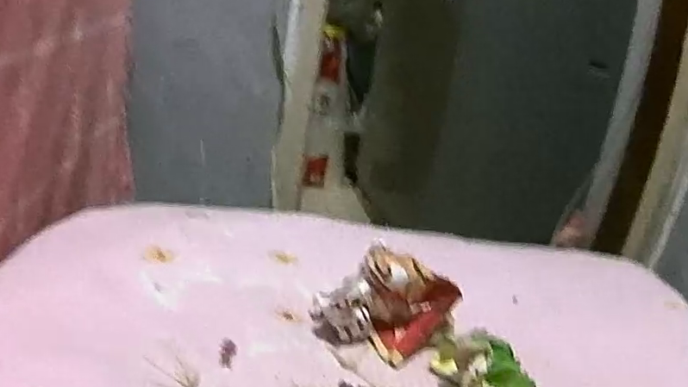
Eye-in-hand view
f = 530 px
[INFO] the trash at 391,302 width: 2.0 inches
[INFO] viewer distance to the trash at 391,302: 9.5 inches
